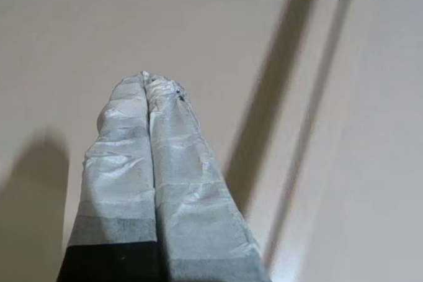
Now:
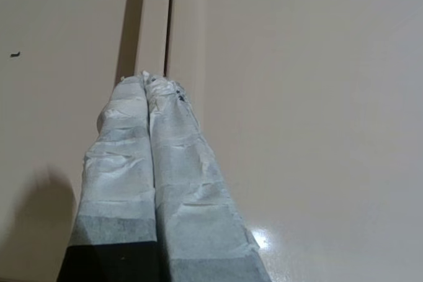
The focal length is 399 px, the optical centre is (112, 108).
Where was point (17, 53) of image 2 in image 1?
hidden
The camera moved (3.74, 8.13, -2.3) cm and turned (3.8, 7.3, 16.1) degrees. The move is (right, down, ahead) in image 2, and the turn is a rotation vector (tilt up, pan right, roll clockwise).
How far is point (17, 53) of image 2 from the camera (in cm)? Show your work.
Same point in image 1: hidden, so can't triangulate
Depth by eye ≈ 24.3 cm
